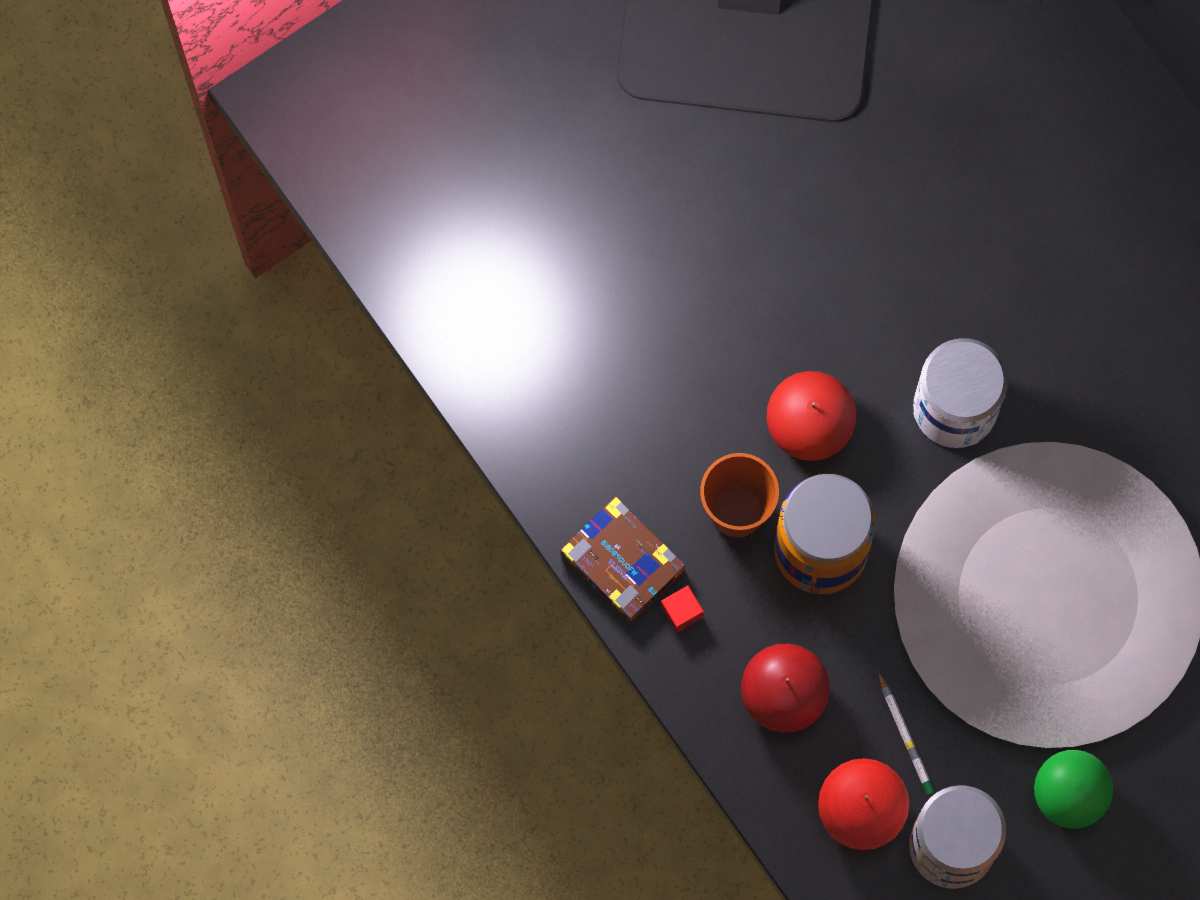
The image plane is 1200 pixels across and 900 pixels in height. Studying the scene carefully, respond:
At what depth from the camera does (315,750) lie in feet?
14.422

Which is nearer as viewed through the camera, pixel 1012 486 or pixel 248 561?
pixel 1012 486

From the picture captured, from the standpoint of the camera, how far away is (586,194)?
3.865m

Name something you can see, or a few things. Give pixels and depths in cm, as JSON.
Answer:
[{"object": "jar", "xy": [824, 533], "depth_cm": 365.6}, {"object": "pencil", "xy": [906, 736], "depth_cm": 375.1}]

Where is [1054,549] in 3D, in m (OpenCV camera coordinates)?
(0.395, 0.086, 3.790)

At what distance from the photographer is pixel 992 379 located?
3714 millimetres

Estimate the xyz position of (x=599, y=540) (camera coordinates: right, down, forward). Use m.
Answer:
(0.000, 0.078, 3.770)

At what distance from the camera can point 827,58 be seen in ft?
12.734

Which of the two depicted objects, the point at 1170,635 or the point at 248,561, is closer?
the point at 1170,635

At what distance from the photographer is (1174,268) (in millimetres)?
3848

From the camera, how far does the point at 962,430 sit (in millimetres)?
3739

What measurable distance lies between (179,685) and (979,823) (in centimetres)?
107.8

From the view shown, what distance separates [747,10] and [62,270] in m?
0.946

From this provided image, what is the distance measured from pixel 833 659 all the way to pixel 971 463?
0.209 meters

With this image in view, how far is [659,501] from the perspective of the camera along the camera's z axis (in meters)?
3.804

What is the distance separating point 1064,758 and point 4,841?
1.209 meters

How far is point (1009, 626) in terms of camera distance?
12.385ft
